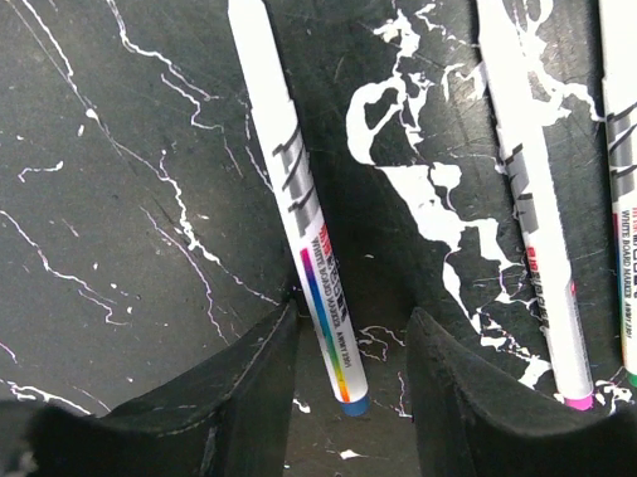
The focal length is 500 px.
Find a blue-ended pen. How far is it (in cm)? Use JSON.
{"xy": [287, 183], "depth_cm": 12.1}
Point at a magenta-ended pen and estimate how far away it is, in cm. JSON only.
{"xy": [531, 208], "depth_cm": 12.2}
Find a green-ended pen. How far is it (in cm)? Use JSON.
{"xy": [627, 170], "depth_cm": 11.8}
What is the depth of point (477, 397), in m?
0.079
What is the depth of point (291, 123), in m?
0.117
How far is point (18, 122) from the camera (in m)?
0.119
